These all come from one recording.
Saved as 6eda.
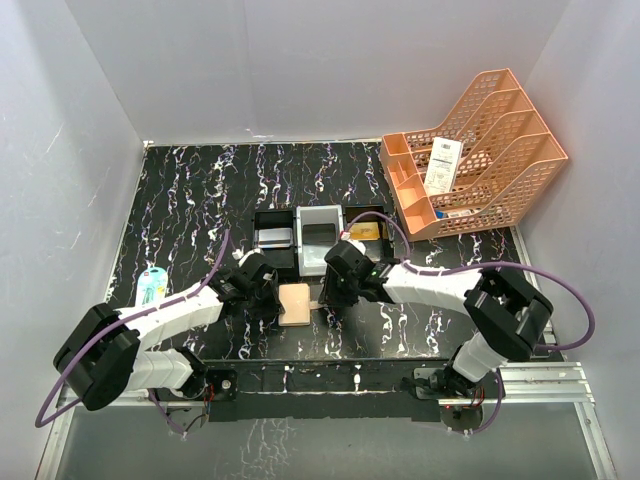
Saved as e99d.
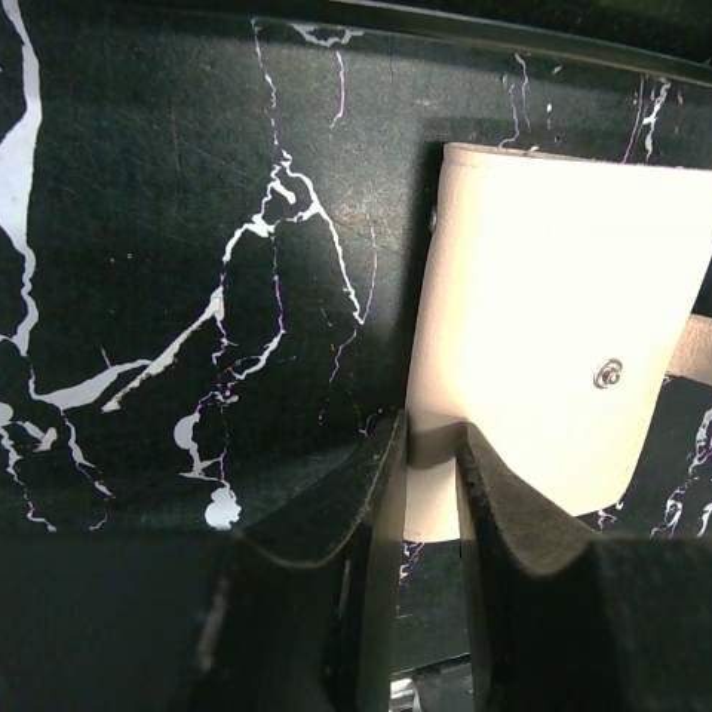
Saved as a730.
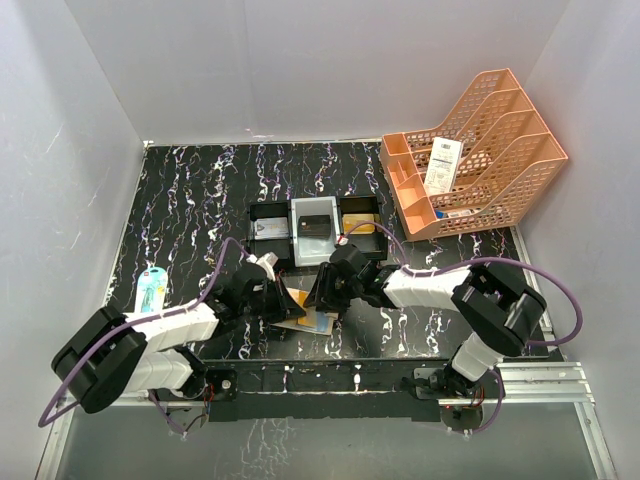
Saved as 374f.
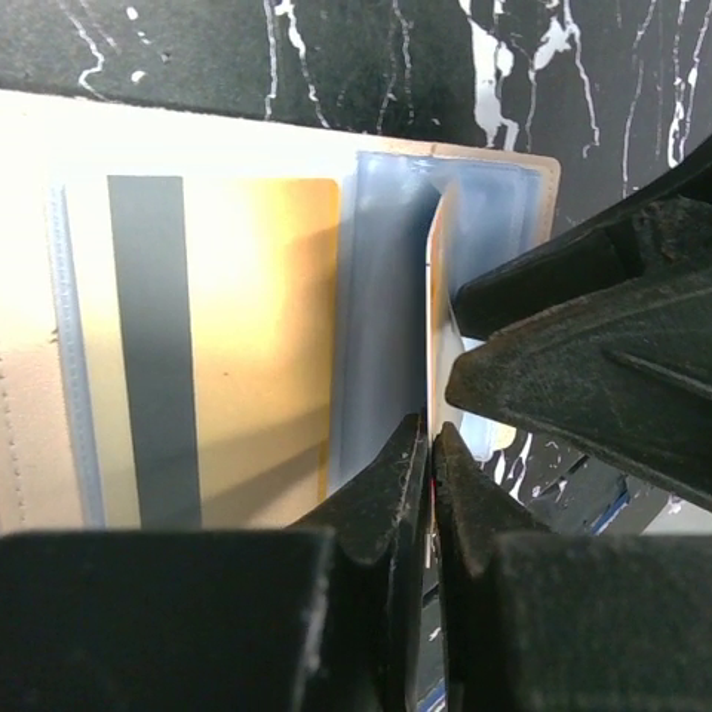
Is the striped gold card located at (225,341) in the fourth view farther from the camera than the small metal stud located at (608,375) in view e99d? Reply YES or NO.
NO

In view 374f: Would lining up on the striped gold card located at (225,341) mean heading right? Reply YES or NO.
NO

